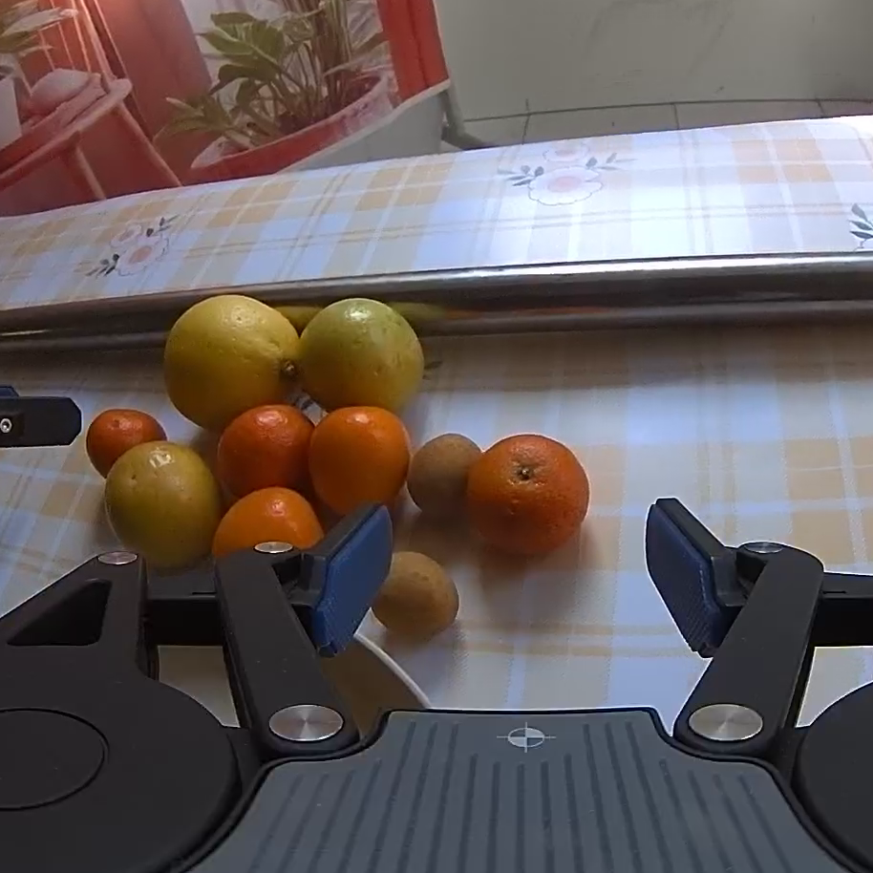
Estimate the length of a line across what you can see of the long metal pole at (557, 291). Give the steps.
Real size ≈ 2.5 cm
Edges: (556, 264), (559, 329)
Size in pixels = √((559 − 556)² + (329 − 264)²) = 65 px
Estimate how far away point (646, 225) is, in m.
0.326
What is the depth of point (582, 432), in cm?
25.1
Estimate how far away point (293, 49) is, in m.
0.942
